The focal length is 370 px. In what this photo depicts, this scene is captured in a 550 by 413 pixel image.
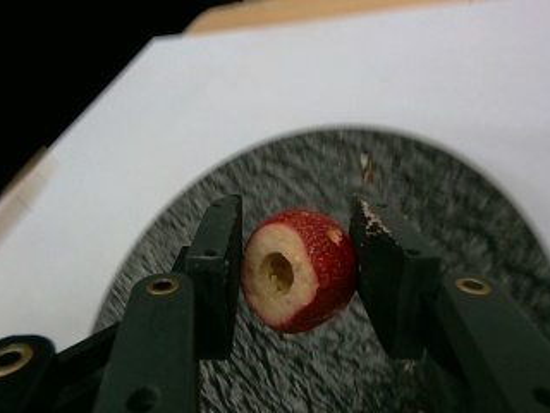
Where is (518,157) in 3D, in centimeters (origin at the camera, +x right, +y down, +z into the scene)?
(11.3, -2.3, 17.4)

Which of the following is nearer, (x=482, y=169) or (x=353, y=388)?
(x=353, y=388)

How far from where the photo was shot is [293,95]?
28.8 cm

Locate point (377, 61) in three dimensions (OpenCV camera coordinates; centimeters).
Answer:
(7.3, -10.4, 26.6)

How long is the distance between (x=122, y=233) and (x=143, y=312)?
0.240 metres

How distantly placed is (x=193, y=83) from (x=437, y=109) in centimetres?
25.3

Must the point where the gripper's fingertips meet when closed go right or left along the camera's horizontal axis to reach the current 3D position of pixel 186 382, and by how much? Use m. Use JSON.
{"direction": "left", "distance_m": 0.019}

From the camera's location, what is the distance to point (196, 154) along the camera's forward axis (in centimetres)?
30.2

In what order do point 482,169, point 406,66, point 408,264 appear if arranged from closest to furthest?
point 408,264 < point 482,169 < point 406,66

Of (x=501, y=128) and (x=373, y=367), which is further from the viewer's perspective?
(x=501, y=128)

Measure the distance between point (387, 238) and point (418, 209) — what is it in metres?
0.090

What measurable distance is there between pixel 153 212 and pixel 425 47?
8.84 inches

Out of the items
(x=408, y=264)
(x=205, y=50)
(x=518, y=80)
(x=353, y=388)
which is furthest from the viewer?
(x=205, y=50)

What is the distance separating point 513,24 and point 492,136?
0.092m

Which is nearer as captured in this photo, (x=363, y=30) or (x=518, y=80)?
(x=518, y=80)

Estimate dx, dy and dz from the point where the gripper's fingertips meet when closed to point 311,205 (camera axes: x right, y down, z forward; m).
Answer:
(0.012, -0.007, 0.084)

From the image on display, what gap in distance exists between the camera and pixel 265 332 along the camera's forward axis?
0.555 feet

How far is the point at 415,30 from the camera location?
0.877 ft

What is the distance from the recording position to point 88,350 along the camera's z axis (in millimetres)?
65

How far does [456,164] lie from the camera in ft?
0.525

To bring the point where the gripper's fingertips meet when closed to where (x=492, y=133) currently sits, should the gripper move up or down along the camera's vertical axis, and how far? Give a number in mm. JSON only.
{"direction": "up", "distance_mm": 43}

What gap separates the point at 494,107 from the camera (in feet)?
0.644

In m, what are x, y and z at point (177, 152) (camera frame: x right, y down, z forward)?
(-0.083, -0.046, 0.317)

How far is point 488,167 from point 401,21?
0.159 metres

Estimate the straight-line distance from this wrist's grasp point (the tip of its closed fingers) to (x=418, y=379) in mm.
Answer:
71

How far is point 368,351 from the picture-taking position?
0.144 metres

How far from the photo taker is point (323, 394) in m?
0.143
